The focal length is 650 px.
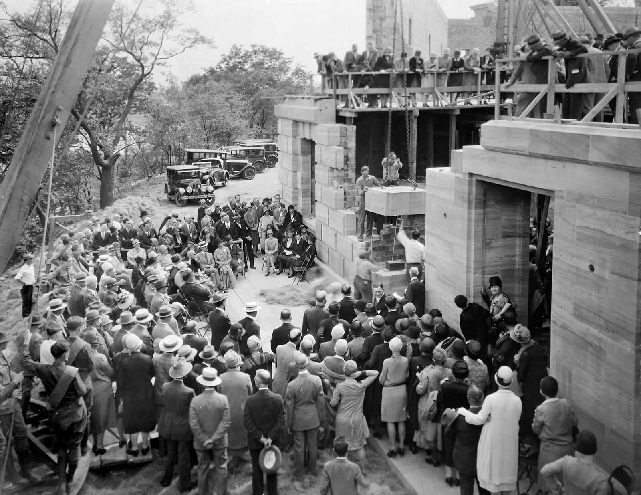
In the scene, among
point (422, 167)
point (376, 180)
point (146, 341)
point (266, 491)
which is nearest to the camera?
point (266, 491)

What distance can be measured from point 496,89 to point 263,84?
5036cm

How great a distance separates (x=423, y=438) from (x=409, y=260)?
5227mm

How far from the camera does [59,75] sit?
19.3 feet

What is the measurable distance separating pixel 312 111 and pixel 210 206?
7.91m

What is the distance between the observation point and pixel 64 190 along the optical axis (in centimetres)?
3428

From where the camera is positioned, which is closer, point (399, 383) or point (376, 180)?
point (399, 383)

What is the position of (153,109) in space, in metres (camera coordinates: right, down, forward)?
(-9.13, -7.54, 35.34)

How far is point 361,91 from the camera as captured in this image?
16859 millimetres

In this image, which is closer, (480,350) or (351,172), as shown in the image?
(480,350)

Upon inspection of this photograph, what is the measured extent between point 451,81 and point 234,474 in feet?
43.6

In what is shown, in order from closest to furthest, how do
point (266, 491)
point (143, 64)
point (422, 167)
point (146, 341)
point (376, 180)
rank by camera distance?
point (266, 491) → point (146, 341) → point (376, 180) → point (422, 167) → point (143, 64)

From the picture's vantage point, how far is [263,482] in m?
7.30

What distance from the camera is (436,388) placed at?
7.61m

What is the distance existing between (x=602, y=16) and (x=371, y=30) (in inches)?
664

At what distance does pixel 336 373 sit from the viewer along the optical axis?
8125mm

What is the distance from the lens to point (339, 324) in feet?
28.4

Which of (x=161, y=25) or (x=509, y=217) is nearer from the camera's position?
(x=509, y=217)

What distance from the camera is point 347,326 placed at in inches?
380

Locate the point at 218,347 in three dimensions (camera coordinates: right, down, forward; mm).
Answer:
(-1590, 1561, 10109)

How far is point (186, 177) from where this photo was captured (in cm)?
2719

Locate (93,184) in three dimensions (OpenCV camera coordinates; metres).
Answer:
(-15.46, -4.26, 44.06)

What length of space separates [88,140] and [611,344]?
3421 centimetres
